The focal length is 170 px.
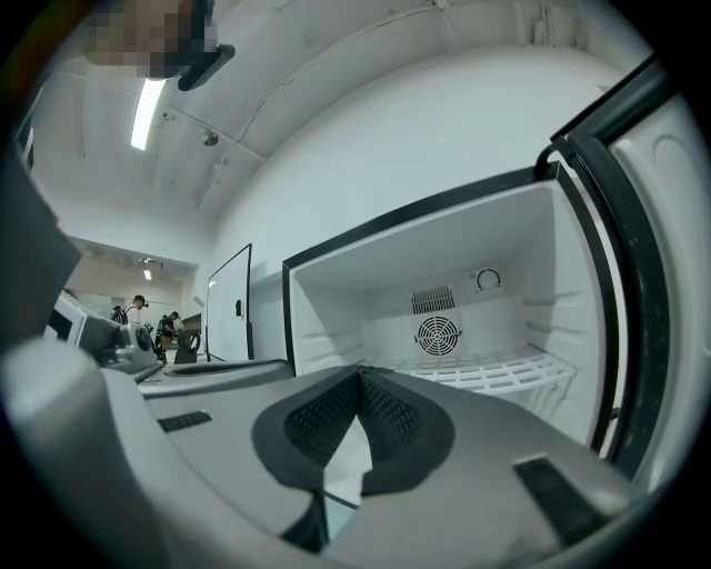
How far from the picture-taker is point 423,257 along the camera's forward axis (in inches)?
9.30

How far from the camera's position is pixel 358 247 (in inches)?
7.91

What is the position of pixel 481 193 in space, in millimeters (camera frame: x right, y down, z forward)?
(121, -84, 128)

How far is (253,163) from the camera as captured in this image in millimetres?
1654

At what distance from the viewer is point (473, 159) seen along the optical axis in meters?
0.530

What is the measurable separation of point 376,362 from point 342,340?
0.362ft

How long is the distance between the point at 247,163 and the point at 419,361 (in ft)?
8.468

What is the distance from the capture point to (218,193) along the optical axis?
6.258ft

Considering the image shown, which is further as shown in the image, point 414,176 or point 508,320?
point 414,176

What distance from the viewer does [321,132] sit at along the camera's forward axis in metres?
1.132

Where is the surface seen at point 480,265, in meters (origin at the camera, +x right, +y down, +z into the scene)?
(0.237, -0.031, 0.276)

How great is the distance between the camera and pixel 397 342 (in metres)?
0.360

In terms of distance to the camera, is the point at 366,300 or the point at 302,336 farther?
the point at 366,300

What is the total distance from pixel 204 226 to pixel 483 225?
3.297 m

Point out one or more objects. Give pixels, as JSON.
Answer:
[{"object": "wire shelf", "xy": [500, 372]}]

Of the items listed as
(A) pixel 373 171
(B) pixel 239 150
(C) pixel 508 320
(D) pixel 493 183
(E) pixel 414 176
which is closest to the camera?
(D) pixel 493 183

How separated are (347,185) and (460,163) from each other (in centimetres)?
58.6

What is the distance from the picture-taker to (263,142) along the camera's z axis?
56.81 inches
